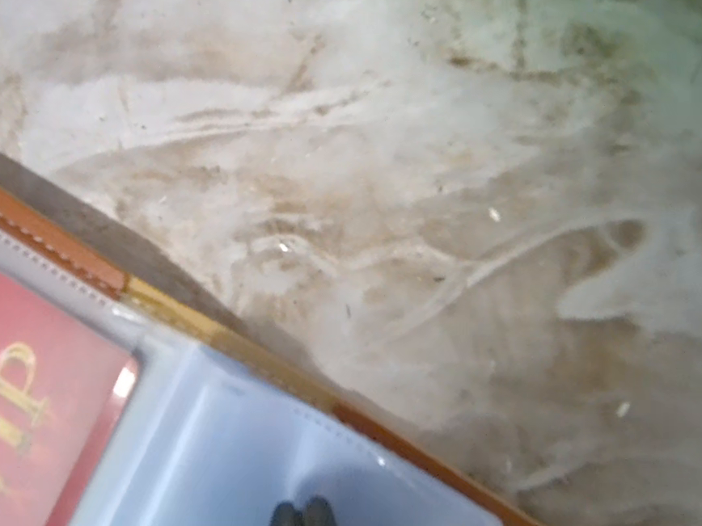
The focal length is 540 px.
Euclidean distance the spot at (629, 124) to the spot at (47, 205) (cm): 11
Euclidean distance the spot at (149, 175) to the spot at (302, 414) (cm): 5
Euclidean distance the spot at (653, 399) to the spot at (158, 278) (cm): 9
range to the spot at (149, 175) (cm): 10
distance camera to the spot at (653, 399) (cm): 11
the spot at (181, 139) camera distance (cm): 10
